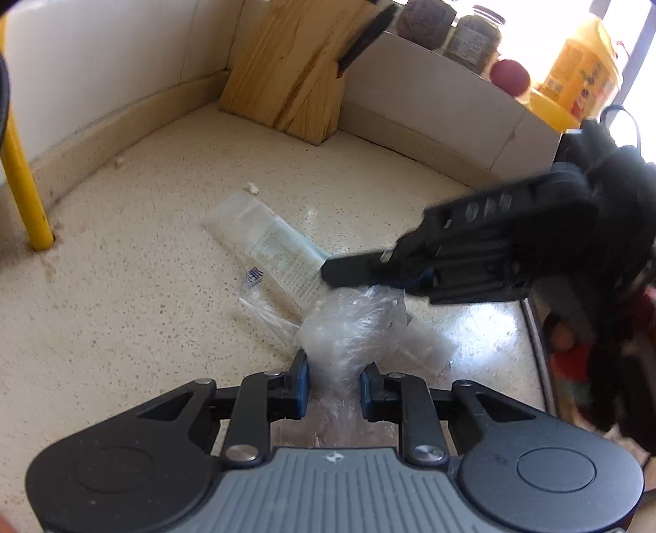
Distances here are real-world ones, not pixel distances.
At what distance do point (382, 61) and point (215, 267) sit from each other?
1.260 feet

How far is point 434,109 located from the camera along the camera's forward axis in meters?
0.417

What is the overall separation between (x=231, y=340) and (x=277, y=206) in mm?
135

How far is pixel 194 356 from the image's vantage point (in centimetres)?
15.8

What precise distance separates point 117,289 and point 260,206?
0.126 meters

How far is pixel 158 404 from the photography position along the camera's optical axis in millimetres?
74

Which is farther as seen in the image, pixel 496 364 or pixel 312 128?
pixel 312 128

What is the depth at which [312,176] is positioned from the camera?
0.323 meters

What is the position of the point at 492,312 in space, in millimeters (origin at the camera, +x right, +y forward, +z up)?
(155, 266, -42)

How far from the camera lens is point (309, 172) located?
32.7 centimetres

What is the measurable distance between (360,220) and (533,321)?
20.3cm

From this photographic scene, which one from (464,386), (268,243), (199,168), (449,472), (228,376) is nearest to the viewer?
(449,472)

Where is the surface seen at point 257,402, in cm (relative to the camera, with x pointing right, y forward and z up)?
(-2.0, 7.9, -3.7)

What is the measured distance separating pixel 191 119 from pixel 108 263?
0.812ft

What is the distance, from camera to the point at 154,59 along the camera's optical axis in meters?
0.250

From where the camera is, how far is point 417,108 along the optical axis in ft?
1.383

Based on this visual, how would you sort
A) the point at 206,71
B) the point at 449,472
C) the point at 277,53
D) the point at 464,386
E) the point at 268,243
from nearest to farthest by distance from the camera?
the point at 449,472 < the point at 464,386 < the point at 268,243 < the point at 277,53 < the point at 206,71

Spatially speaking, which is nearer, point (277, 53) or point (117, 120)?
point (117, 120)

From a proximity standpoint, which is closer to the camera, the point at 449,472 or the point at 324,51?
the point at 449,472

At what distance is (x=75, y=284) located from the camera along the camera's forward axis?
6.10 inches

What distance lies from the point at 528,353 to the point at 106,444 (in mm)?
308

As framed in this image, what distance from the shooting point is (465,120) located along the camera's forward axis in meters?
0.416

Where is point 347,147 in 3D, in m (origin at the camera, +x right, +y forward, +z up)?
(0.025, 0.409, 0.163)
